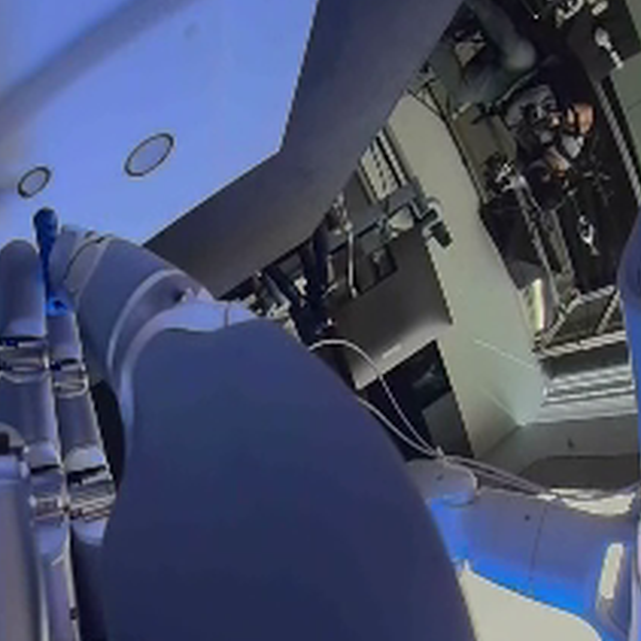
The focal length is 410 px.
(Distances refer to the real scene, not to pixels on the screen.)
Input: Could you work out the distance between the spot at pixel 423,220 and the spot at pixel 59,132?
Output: about 66.4 in
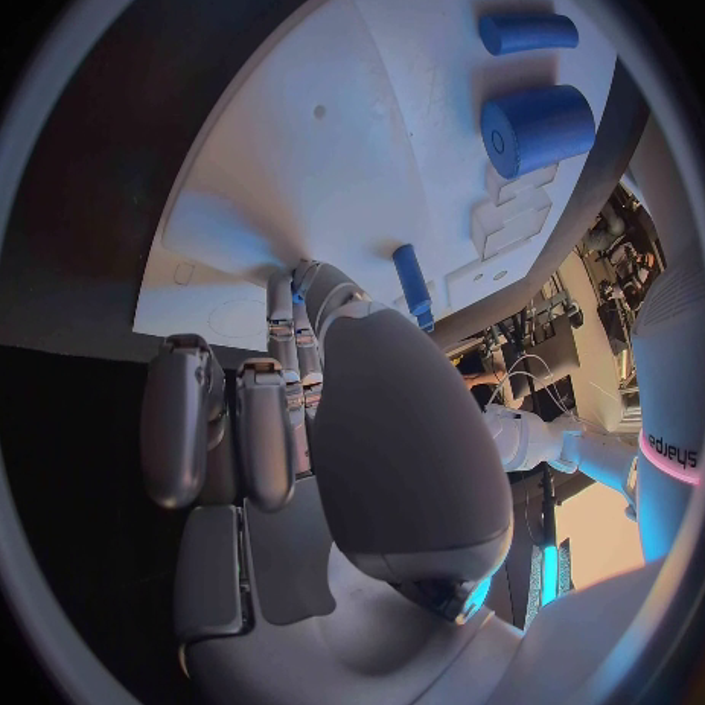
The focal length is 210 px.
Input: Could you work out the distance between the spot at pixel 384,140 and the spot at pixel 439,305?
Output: about 9.1 in
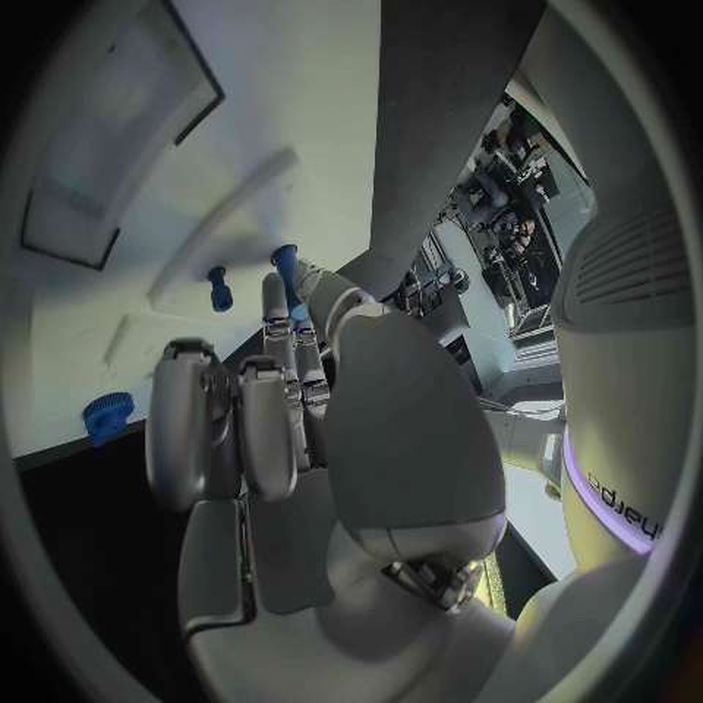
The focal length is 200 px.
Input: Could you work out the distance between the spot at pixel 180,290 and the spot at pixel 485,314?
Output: about 144.8 in
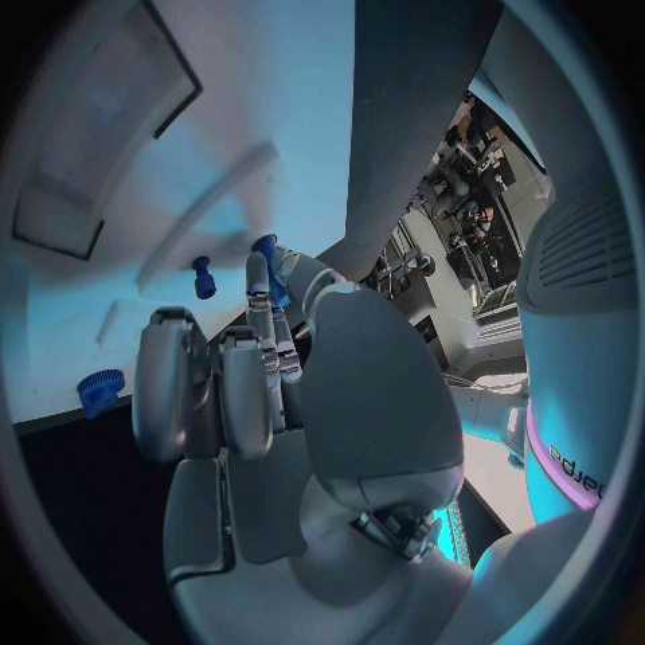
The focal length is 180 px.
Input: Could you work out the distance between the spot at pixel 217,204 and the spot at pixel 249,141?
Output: about 1.2 in
